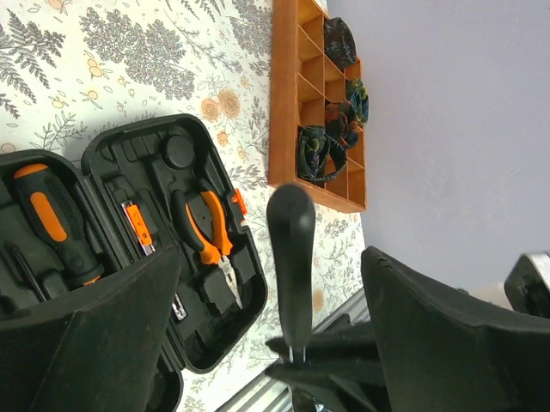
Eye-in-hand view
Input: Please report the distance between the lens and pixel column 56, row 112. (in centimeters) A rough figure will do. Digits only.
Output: 28
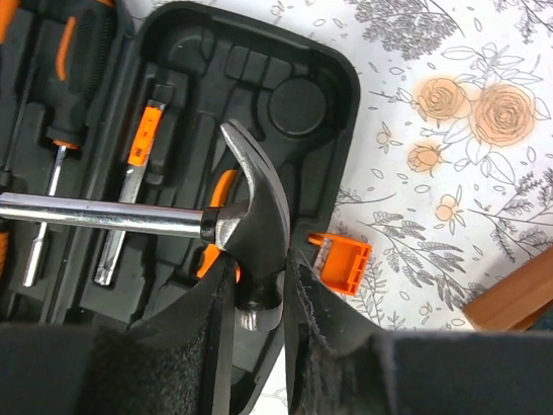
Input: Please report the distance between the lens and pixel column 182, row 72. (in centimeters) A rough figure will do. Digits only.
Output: 26
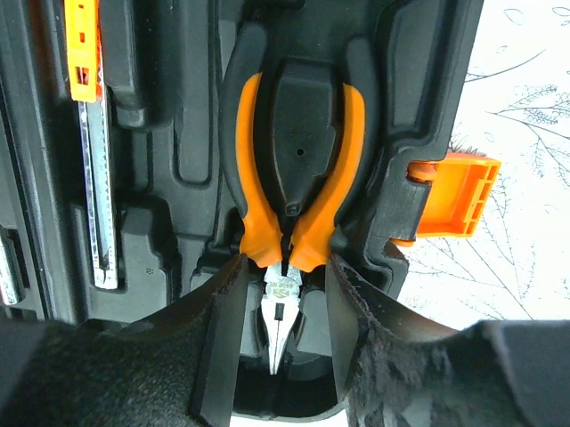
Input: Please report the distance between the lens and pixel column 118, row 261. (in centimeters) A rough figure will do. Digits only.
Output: 15
